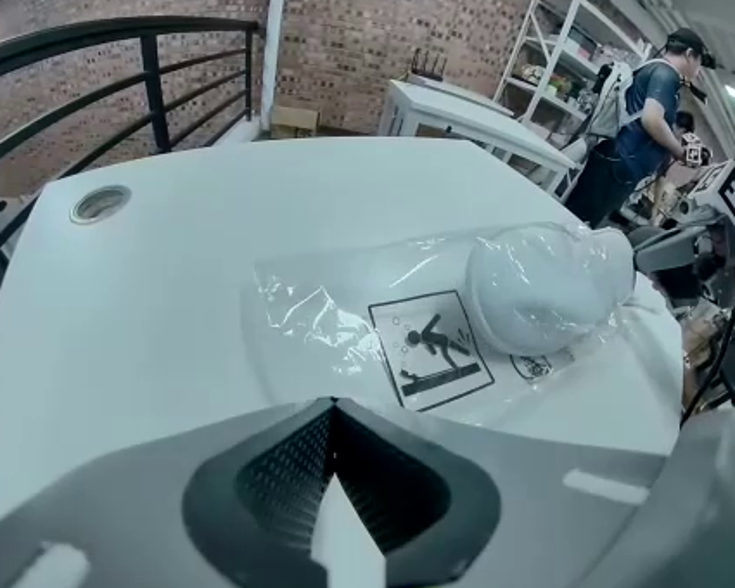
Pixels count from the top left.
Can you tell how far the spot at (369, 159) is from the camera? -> 13.8 inches
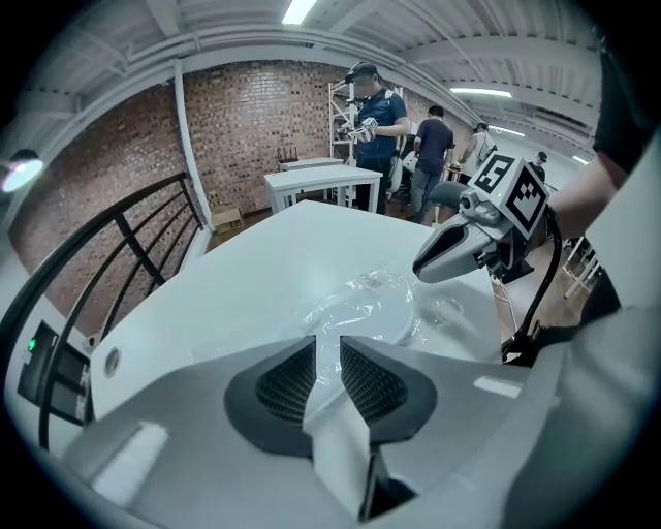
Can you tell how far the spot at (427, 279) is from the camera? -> 7.2 inches
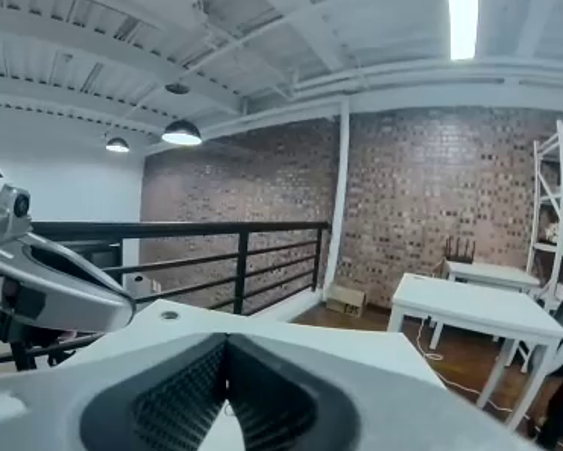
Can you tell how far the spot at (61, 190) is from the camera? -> 139.0 inches
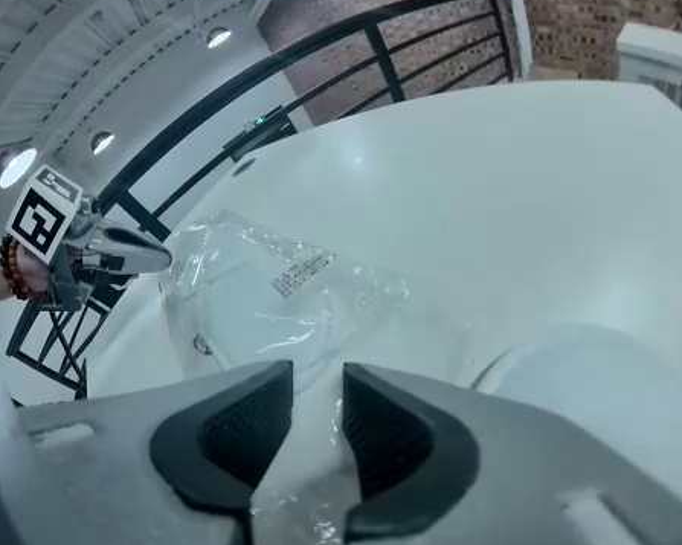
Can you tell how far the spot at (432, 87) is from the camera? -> 87.0 inches
